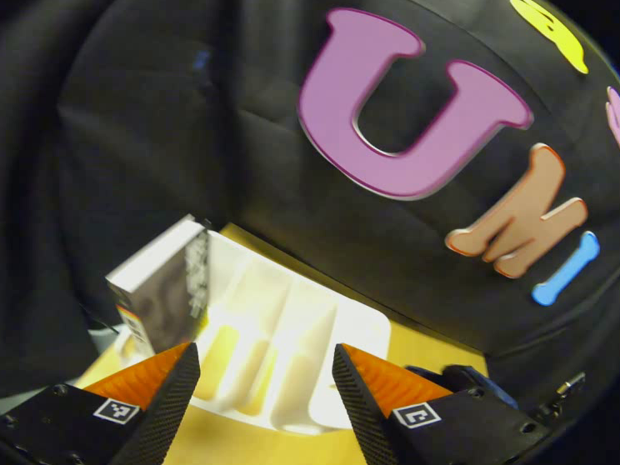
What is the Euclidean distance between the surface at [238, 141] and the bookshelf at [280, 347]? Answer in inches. 17.0 in
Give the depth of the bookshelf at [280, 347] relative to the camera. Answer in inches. 17.6 in
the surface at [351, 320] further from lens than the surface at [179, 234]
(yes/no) yes
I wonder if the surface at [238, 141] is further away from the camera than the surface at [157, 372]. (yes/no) yes
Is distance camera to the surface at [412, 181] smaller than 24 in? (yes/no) yes
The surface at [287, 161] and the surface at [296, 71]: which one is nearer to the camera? the surface at [296, 71]
